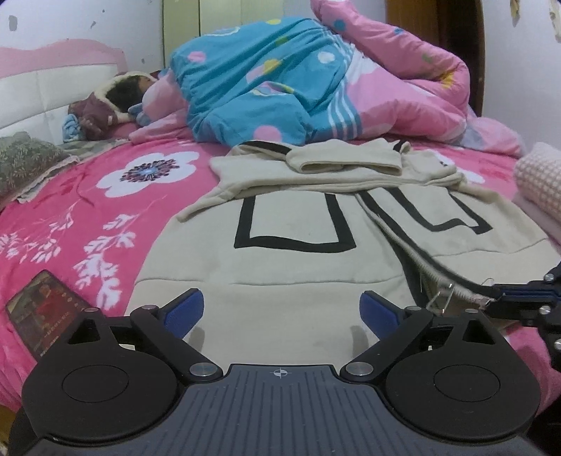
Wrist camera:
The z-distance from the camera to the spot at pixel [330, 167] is 452 millimeters.
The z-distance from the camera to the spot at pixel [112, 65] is 1070 millimeters.
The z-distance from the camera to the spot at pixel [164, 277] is 198 millimeters.
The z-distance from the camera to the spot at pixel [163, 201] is 370 millimeters.
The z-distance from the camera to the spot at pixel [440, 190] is 359 millimeters.
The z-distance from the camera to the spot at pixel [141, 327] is 78 millimeters.
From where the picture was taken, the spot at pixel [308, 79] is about 689 millimeters away.
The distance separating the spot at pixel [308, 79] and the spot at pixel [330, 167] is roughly 407 millimeters.
